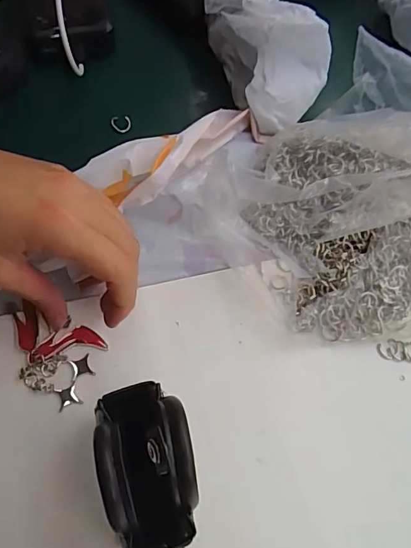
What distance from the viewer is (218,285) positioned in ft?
0.973

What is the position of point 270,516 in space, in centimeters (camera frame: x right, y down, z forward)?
(3.4, 13.2, 23.9)

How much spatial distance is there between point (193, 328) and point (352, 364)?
10.1 centimetres

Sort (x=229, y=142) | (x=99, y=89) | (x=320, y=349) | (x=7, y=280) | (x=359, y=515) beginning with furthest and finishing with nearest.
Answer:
(x=99, y=89), (x=229, y=142), (x=320, y=349), (x=359, y=515), (x=7, y=280)

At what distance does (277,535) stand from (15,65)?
0.369 m

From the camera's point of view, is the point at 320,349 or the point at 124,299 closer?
the point at 124,299

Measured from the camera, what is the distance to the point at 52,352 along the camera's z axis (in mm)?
256

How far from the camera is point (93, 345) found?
26.4 cm

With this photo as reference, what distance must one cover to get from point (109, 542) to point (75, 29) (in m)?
0.368

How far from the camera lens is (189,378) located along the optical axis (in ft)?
0.877

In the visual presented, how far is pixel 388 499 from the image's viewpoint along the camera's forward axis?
0.254 m

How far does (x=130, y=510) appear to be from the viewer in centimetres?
15.5

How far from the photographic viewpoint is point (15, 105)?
359 millimetres

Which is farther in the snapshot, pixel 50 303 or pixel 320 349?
pixel 320 349

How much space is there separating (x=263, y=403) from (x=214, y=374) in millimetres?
34

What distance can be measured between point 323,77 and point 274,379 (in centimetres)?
23.1

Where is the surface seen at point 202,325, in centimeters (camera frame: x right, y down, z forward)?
(-0.3, 3.4, 28.3)

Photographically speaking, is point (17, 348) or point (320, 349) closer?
point (17, 348)

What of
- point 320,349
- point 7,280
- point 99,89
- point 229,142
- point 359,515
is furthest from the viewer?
point 99,89

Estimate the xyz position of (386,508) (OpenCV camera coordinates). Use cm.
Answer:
(9.9, 13.1, 25.1)

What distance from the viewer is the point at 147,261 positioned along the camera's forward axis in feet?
0.958

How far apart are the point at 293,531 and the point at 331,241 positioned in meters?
0.176

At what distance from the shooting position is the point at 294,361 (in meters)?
0.281
